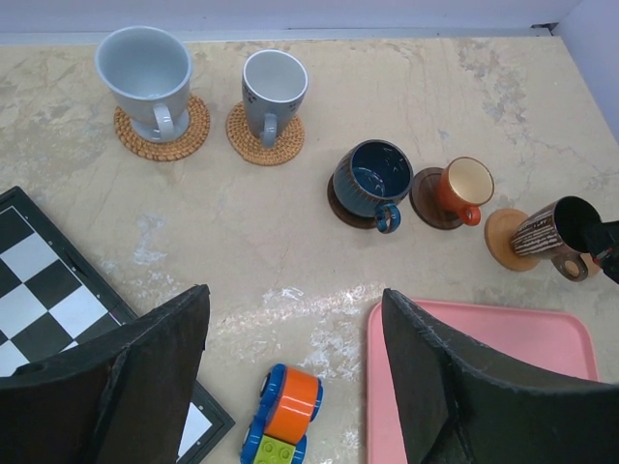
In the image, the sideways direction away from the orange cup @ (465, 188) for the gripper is left.
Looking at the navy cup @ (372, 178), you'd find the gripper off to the left in this shot.
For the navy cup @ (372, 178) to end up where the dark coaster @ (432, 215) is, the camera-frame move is 8 cm right, 5 cm down and 1 cm forward.
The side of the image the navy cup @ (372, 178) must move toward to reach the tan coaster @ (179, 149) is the left.
